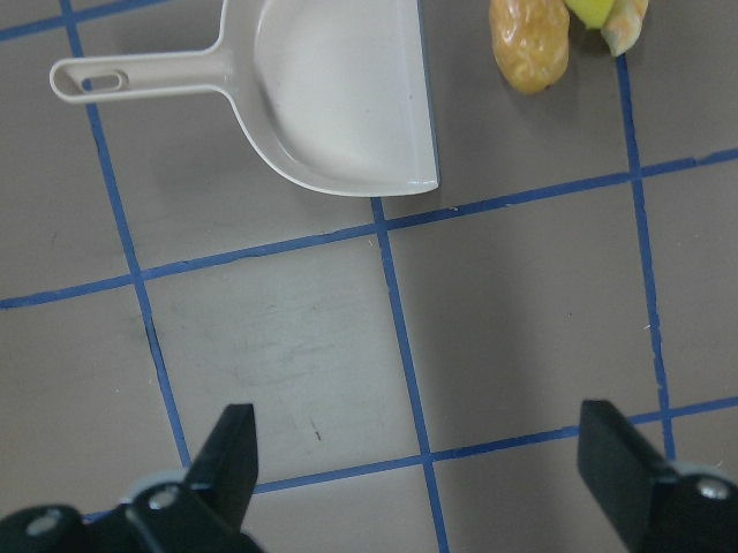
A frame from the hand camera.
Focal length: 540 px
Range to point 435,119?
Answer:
roughly 0.490 m
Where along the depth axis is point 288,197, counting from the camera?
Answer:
roughly 0.501 m
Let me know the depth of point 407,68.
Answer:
roughly 0.480 m
